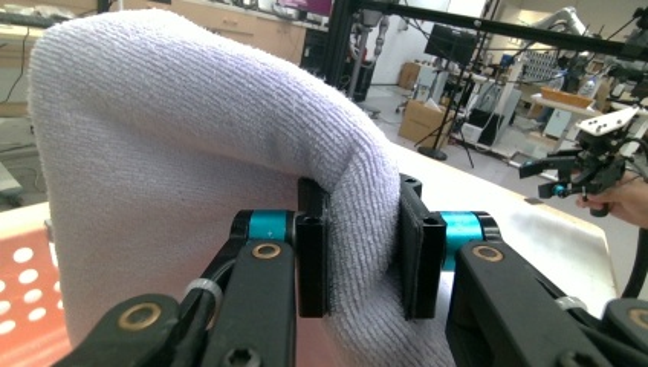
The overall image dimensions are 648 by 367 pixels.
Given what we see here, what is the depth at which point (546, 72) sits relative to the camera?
316.8 centimetres

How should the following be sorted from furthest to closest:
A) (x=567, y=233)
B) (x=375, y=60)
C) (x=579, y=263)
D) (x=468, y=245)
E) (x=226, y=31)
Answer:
(x=375, y=60)
(x=226, y=31)
(x=567, y=233)
(x=579, y=263)
(x=468, y=245)

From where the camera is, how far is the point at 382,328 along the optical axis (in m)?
0.08

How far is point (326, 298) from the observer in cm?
8.2

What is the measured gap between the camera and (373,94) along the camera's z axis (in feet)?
15.47

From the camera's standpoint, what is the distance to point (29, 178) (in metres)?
1.43

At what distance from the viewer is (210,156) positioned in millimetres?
96

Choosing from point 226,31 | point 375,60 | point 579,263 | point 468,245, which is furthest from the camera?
point 375,60

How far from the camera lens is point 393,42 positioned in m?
4.59

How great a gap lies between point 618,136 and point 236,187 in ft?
2.07

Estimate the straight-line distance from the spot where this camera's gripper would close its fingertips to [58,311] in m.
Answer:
0.24

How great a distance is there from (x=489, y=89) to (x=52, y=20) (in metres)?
3.53

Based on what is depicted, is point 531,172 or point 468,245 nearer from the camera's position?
point 468,245

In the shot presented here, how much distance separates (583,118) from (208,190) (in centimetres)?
371.8

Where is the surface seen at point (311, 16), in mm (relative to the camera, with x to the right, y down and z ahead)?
(-147, -1840, 3632)

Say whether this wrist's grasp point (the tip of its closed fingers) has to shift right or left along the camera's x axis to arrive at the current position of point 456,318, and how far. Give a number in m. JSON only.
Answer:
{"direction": "right", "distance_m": 0.020}

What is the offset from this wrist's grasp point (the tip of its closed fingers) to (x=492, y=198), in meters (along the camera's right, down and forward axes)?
(0.321, 0.021, 0.534)

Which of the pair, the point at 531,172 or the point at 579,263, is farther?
the point at 531,172

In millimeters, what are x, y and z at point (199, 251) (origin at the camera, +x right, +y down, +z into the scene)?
(-41, 22, 109)

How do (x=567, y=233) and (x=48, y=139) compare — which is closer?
(x=48, y=139)

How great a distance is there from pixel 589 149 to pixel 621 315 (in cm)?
58.9

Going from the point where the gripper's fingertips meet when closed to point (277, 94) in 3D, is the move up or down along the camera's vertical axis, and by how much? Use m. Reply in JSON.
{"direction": "up", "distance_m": 0.030}

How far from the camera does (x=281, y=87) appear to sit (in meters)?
0.09

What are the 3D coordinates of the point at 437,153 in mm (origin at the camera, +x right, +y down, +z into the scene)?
(1013, -267, 2961)

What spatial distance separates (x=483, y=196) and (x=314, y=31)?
3.39 m

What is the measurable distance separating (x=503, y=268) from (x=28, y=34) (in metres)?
1.59

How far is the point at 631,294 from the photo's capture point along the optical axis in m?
0.57
